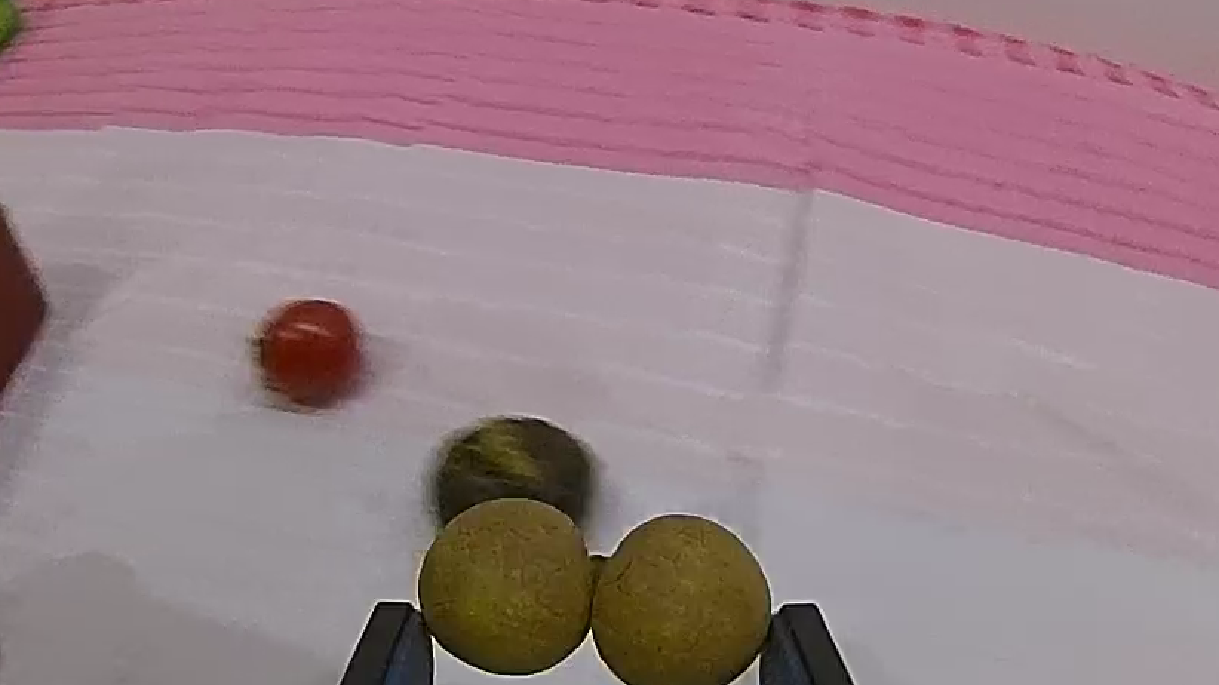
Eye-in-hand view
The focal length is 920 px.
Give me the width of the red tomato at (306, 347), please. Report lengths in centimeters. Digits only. 2.9
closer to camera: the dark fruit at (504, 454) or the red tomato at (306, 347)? dark fruit
